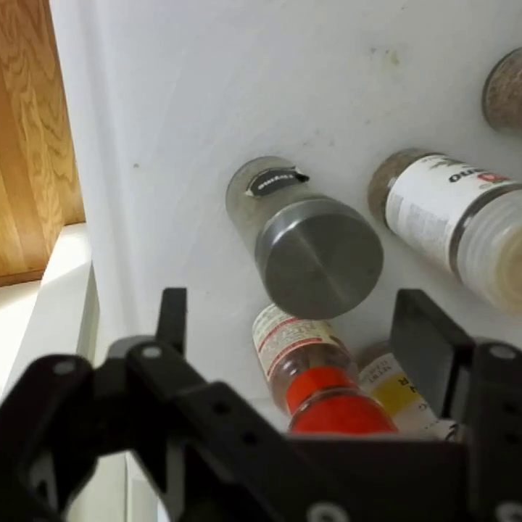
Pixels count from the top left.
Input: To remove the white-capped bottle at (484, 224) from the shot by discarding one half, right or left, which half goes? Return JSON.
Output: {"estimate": "right"}
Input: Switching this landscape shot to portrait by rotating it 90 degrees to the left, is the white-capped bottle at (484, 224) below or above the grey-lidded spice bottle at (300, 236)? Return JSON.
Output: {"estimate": "above"}
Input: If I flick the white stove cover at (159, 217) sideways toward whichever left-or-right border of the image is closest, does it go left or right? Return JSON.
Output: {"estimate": "left"}
